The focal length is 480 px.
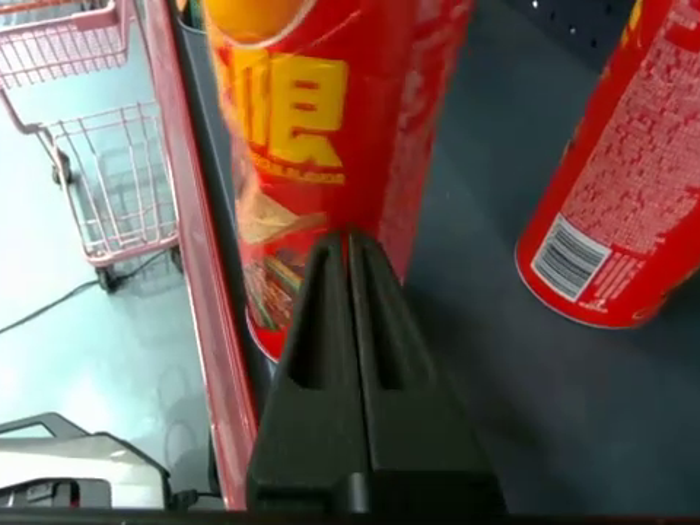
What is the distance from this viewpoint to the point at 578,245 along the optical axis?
20.2 centimetres

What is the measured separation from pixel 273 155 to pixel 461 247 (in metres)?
0.158

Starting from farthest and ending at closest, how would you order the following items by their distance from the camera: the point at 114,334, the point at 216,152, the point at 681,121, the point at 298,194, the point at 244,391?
1. the point at 114,334
2. the point at 216,152
3. the point at 244,391
4. the point at 681,121
5. the point at 298,194

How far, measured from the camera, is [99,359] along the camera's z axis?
3.798ft

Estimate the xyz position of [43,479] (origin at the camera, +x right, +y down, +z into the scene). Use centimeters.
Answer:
(-52.8, 37.4, 78.0)

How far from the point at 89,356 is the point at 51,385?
10.7cm

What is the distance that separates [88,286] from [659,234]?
1.386m

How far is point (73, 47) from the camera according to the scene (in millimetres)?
867

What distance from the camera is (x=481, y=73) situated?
35.6cm

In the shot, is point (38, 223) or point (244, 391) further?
point (38, 223)

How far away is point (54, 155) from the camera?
1404 mm

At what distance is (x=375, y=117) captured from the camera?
104mm

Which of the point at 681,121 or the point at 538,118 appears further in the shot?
the point at 538,118

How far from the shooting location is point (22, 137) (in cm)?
165.2

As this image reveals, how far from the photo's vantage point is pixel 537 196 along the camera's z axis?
0.276 m

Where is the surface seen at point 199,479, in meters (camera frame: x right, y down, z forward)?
(-0.322, 0.462, 1.000)

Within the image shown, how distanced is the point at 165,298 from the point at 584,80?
115.3 centimetres

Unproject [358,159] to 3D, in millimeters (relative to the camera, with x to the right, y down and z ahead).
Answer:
(2, -24, 111)

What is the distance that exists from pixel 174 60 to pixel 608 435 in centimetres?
34.5

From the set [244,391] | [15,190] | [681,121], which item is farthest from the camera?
[15,190]

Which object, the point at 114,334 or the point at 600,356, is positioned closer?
the point at 600,356

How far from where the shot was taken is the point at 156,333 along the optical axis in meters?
1.208

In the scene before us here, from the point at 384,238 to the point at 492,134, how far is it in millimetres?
205
